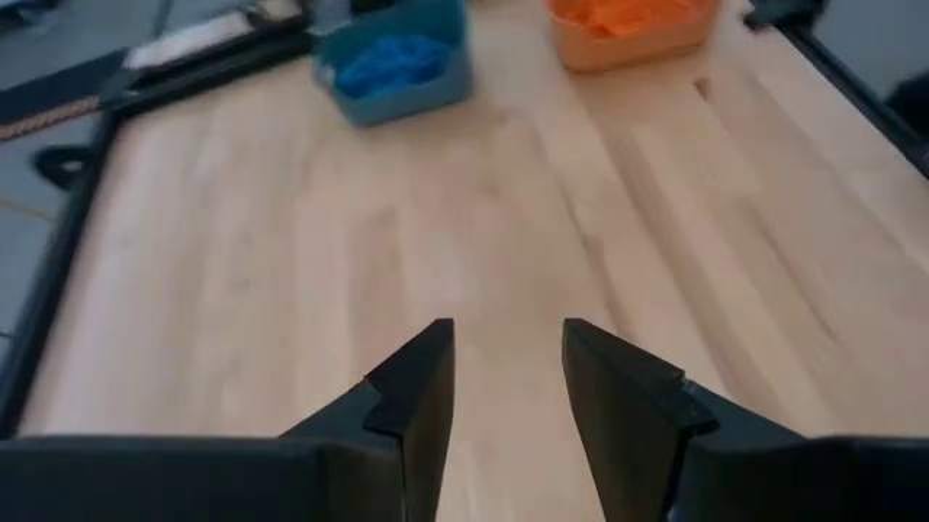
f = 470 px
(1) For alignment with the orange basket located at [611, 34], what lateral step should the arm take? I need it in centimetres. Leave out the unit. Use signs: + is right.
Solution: 11.5
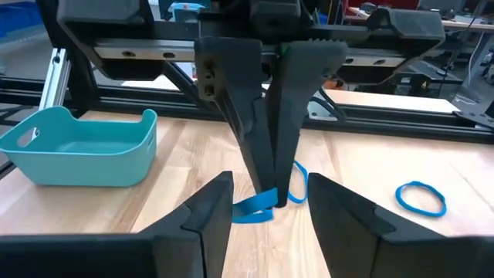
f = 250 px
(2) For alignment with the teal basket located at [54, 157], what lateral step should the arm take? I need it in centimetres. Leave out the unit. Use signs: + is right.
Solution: -21.1
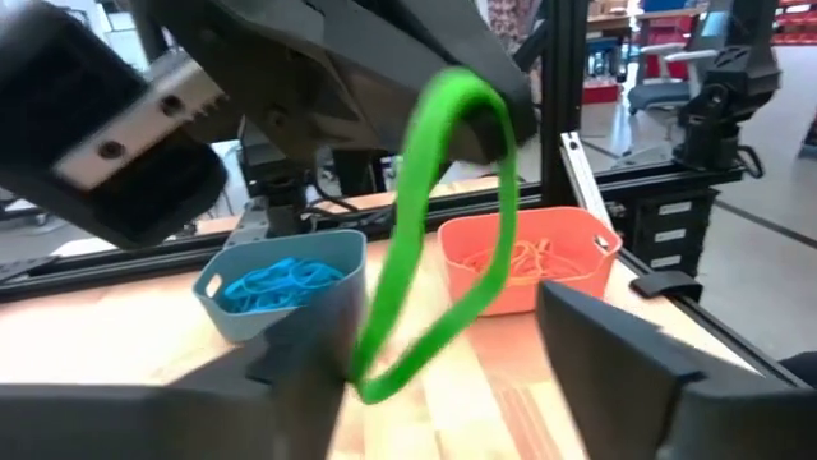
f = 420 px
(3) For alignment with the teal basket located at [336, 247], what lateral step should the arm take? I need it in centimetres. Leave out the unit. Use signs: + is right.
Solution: -9.1
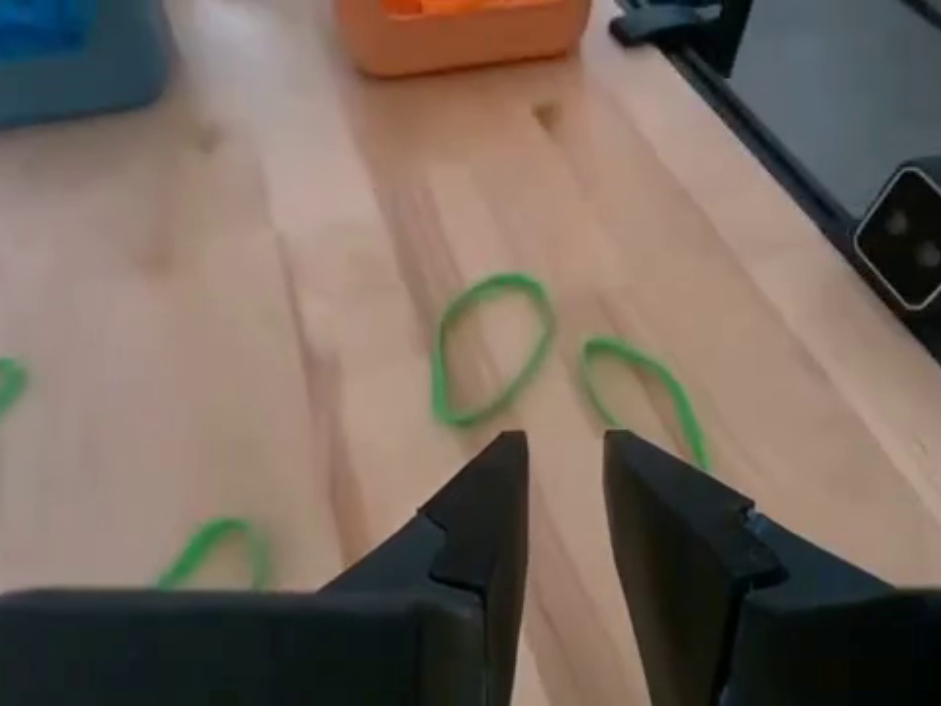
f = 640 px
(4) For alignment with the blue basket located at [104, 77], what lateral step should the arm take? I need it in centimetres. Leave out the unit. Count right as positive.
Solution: -21.7
